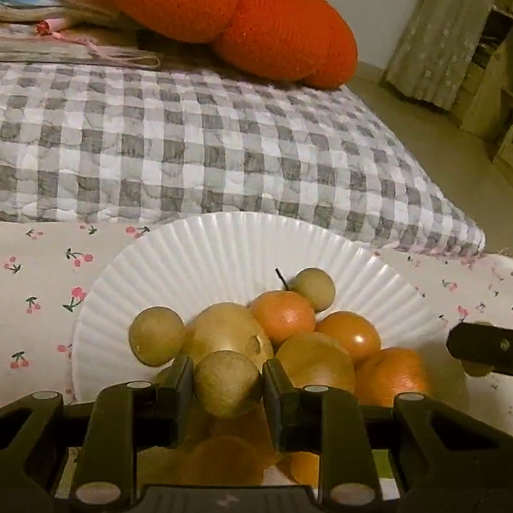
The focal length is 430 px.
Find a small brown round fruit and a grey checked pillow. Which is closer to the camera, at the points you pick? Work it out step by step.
Small brown round fruit: at (226, 382), depth ~ 13.8 cm
Grey checked pillow: at (124, 151), depth ~ 29.1 cm
Comparison: 13.8 < 29.1
Closer: small brown round fruit
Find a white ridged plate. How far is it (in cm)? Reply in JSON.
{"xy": [240, 249], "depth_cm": 26.5}
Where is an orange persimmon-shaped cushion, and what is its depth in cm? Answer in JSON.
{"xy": [205, 0], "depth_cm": 31.8}
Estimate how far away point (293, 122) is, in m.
0.349
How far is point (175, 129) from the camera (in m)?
0.307
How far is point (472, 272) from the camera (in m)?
0.364
